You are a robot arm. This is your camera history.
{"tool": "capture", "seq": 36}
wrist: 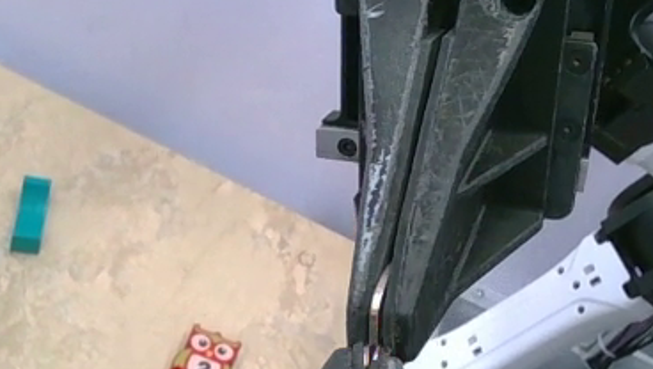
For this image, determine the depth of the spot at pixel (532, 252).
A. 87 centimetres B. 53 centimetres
A. 87 centimetres
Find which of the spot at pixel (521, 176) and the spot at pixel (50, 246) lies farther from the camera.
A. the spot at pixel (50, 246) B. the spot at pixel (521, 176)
A. the spot at pixel (50, 246)
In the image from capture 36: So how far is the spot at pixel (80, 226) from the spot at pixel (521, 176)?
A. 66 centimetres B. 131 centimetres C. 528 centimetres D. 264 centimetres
A. 66 centimetres
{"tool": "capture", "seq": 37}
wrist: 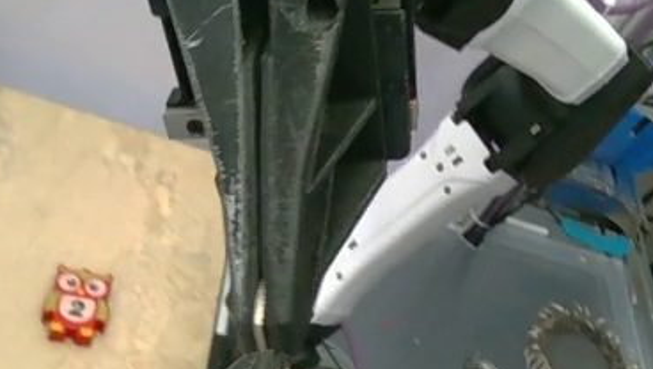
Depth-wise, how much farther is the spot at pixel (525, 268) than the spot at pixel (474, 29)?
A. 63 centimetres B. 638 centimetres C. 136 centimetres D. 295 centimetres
A. 63 centimetres
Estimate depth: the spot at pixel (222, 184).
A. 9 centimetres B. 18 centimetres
B. 18 centimetres
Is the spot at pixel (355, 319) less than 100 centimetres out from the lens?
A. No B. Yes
B. Yes
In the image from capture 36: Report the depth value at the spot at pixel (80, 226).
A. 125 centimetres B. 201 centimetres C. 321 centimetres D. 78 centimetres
D. 78 centimetres
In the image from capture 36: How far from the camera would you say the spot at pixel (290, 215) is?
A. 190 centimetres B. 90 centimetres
B. 90 centimetres
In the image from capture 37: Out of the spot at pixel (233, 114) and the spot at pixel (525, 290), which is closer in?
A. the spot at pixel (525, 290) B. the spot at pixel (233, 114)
B. the spot at pixel (233, 114)
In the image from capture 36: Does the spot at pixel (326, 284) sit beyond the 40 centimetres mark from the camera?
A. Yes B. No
A. Yes
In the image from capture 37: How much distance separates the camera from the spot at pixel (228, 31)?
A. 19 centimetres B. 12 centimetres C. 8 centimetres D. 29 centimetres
A. 19 centimetres
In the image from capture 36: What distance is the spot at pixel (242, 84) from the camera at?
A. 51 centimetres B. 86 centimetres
B. 86 centimetres
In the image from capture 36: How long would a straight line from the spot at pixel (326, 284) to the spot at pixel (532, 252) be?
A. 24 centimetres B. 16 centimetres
A. 24 centimetres
